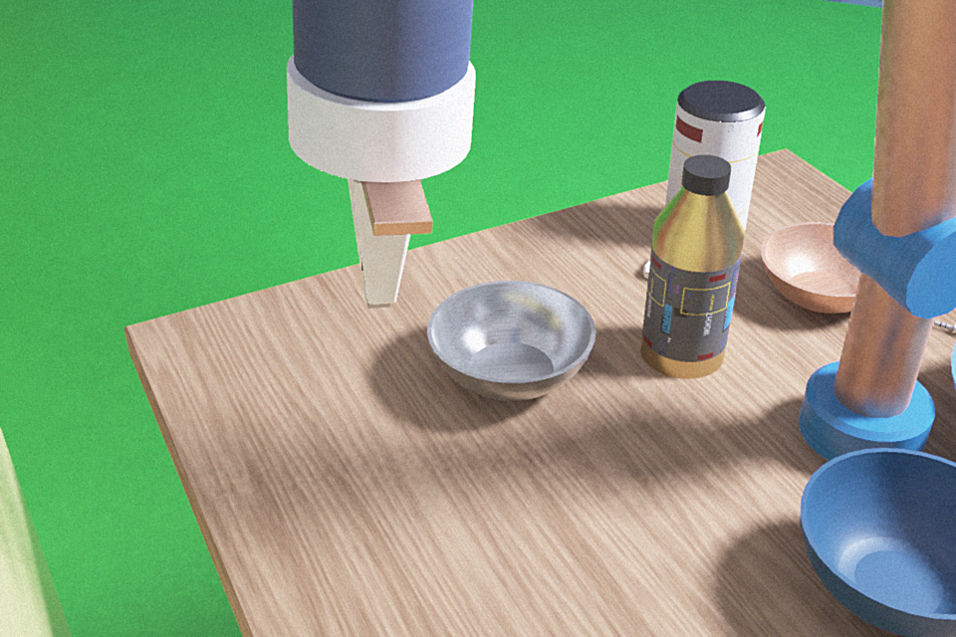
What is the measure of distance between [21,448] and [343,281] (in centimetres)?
135.4

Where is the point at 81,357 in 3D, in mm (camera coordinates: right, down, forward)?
(-773, 77, 2214)

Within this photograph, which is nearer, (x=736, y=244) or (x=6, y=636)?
(x=6, y=636)

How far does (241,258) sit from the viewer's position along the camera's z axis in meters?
2.491

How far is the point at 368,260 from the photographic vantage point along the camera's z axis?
48.4cm

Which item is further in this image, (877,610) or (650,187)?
(650,187)

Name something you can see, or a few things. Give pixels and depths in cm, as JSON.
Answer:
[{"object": "bowl", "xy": [810, 268], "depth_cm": 88.6}]

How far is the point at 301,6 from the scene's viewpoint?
0.421 meters

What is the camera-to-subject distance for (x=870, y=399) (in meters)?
0.696

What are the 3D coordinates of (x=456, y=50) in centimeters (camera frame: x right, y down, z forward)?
(-0.8, -10.2, 43.2)

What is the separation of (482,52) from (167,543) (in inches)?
77.91

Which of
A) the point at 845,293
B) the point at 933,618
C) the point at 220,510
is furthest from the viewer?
the point at 845,293

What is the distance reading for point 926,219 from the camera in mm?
613

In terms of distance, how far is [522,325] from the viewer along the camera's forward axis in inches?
32.11

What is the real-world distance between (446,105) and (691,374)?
0.402 m

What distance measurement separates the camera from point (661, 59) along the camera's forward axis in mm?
3318

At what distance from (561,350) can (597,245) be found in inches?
6.12

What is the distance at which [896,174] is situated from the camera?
0.602 m
